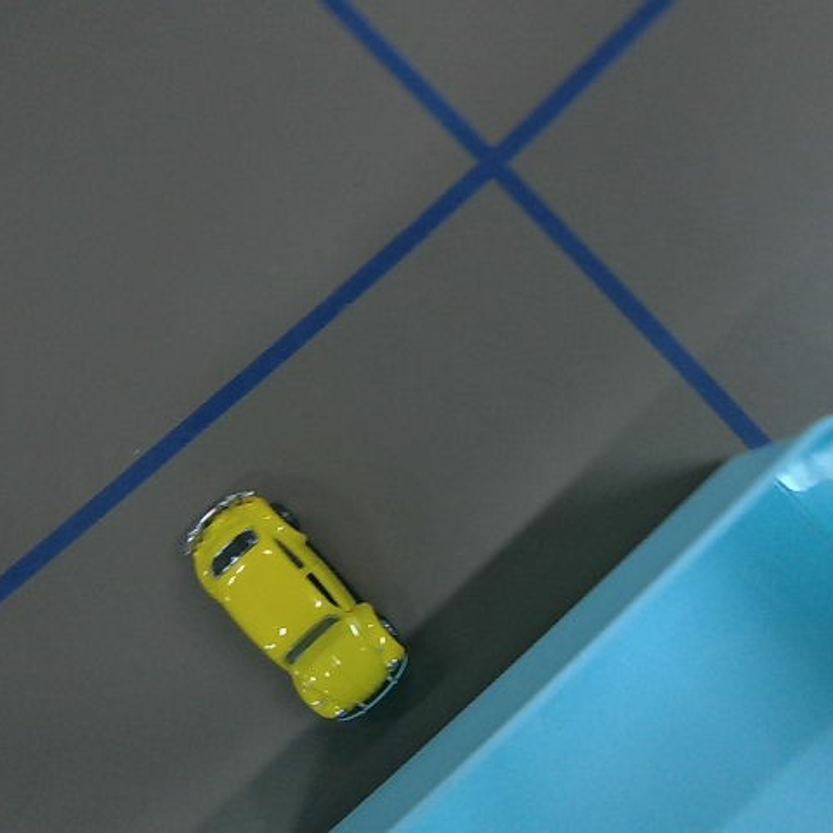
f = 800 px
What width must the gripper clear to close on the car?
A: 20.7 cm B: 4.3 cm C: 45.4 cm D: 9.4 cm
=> B
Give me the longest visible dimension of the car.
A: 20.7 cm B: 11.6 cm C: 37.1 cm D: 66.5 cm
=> B
